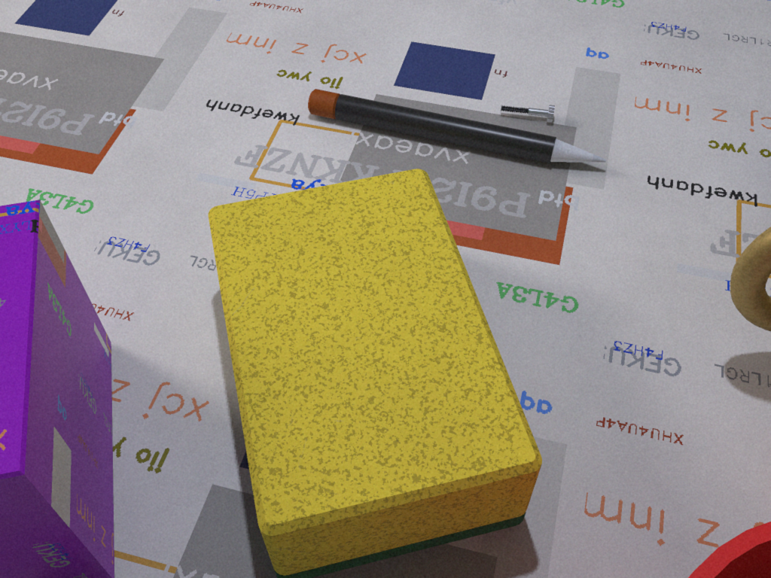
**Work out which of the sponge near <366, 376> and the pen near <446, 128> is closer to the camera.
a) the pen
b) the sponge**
b

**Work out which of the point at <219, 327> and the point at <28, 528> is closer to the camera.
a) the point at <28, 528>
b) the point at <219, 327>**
a

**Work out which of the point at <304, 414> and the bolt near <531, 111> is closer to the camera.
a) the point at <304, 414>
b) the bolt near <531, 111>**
a

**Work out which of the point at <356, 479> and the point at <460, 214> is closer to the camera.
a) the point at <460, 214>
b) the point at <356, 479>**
b

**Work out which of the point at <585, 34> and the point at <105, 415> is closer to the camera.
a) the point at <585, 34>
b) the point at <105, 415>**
b

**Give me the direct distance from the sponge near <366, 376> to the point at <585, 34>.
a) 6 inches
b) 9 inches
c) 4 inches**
b

